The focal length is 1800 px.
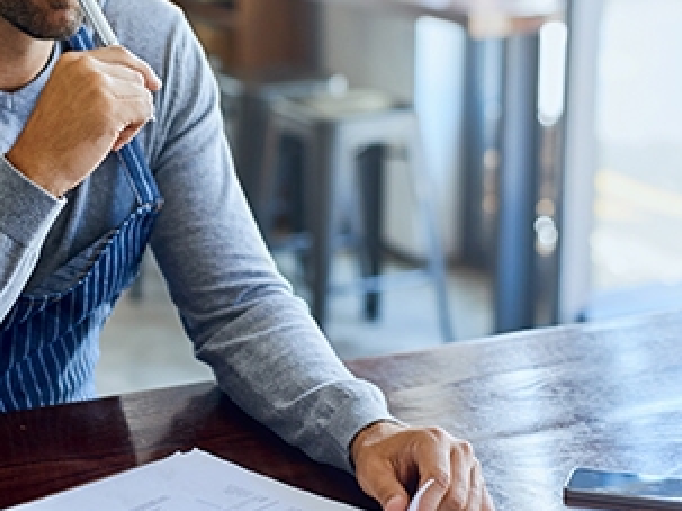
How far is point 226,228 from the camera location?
1.75 metres

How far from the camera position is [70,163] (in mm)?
1447

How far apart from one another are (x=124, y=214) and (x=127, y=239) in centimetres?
2

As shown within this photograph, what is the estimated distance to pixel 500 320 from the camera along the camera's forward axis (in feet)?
13.1

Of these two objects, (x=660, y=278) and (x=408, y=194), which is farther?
(x=408, y=194)

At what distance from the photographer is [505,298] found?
158 inches

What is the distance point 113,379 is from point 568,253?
1.01 metres

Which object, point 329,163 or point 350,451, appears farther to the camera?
point 329,163

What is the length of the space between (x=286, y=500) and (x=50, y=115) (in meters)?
0.35

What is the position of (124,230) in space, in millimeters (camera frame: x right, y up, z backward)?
(-192, 23, -1681)

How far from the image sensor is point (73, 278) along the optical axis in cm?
170

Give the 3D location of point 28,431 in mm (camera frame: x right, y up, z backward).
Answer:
(-256, -146, -1567)

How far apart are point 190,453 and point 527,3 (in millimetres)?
2275

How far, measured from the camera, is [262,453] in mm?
1523

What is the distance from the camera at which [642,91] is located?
3.57 metres

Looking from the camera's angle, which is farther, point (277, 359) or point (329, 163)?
point (329, 163)

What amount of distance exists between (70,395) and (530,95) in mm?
2278

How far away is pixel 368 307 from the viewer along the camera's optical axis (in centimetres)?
435

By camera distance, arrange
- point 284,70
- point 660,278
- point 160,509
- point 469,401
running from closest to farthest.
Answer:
point 160,509 < point 469,401 < point 660,278 < point 284,70

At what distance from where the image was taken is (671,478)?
56.1 inches

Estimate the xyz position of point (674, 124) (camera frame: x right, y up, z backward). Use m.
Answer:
(0.68, 0.27, -3.64)

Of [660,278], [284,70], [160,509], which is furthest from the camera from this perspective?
[284,70]

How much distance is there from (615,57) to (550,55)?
1.51 ft
